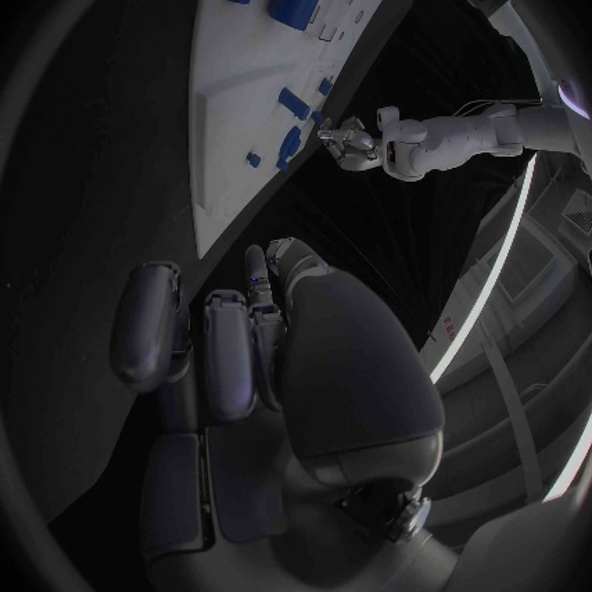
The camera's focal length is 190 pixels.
[request] Between the point at (394, 205) and the point at (411, 327), which is nearer the lens?
[reply] The point at (394, 205) is nearer.
[request] How far does the point at (411, 327) sit from the point at (189, 103)? No need to be exact.
[reply] The distance is about 52 inches.
[request] Checking: how far is the point at (189, 103) from my camera right now? No need to be exact.
[reply] 3 inches from the camera.
[request] In the actual world, the point at (394, 205) is how far from the point at (185, 110)? No need to be exact.
[reply] ~37 inches
[request] When you look at this photo, can you tell me which of the two, the point at (279, 107) or the point at (185, 110), is positioned farther away from the camera that took it?
[reply] The point at (279, 107), it's more distant.
